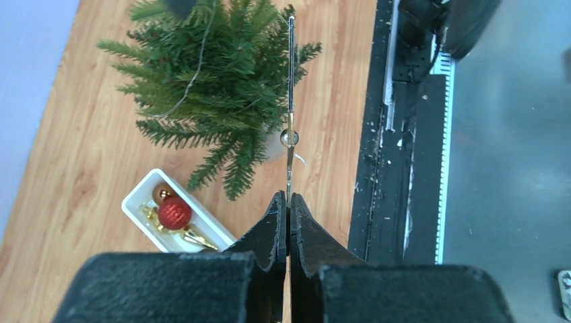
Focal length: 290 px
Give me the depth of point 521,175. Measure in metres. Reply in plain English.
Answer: The estimated depth of point 521,175 from the camera is 0.525 m.
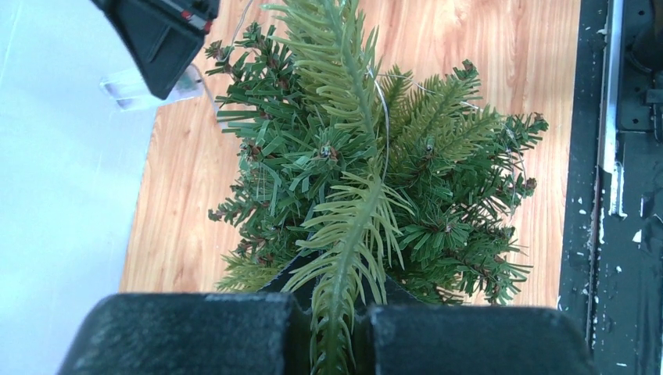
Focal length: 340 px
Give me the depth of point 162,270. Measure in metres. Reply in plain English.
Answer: The estimated depth of point 162,270 from the camera is 0.601 m.
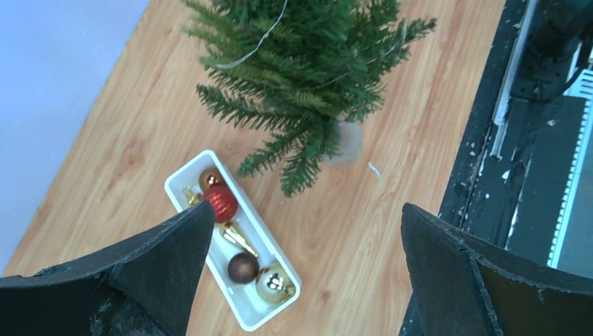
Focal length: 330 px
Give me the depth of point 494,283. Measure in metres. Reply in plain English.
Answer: The estimated depth of point 494,283 from the camera is 0.074 m.
